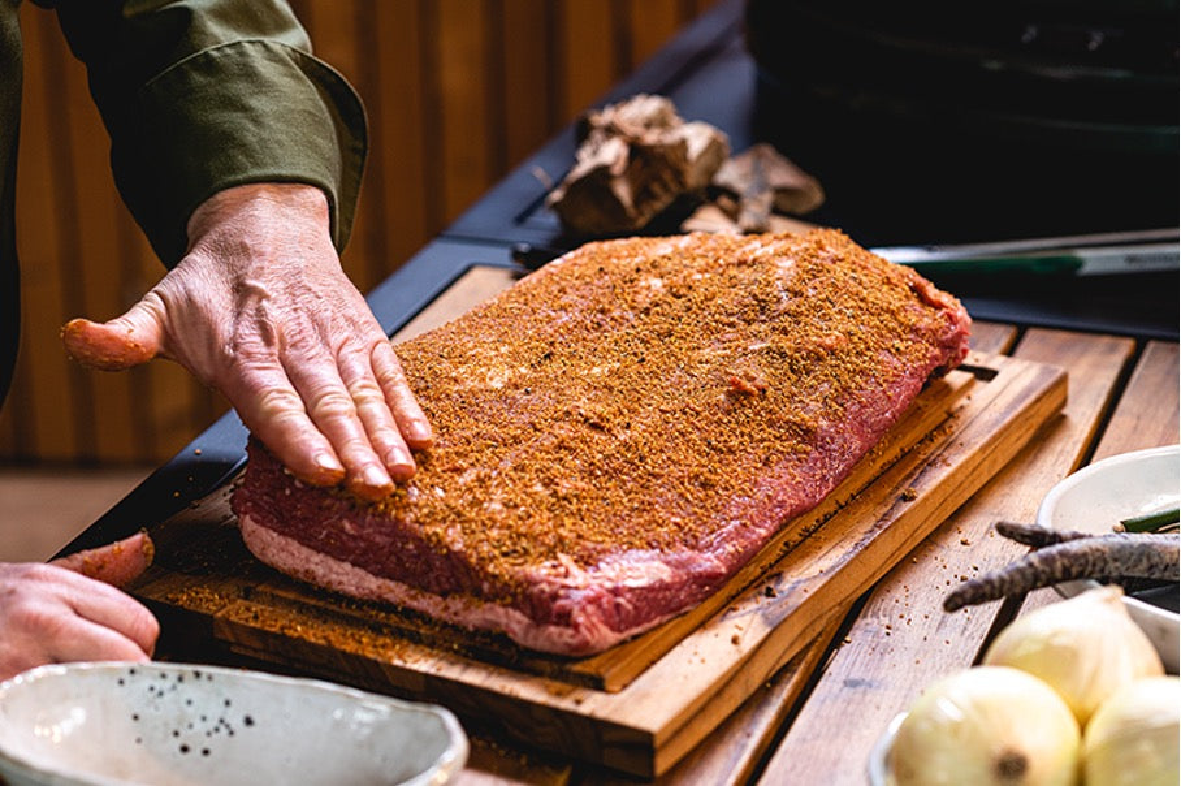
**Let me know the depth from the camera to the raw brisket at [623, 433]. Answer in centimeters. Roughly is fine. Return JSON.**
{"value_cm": 114}

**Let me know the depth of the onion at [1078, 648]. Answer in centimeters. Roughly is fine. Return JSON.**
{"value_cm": 92}

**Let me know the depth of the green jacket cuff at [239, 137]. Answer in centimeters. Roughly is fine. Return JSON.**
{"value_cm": 131}

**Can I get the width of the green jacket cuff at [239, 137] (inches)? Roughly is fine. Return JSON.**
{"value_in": 6}

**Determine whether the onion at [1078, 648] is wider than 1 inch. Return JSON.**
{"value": true}

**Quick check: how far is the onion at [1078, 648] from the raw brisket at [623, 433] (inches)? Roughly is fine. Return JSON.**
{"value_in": 12}

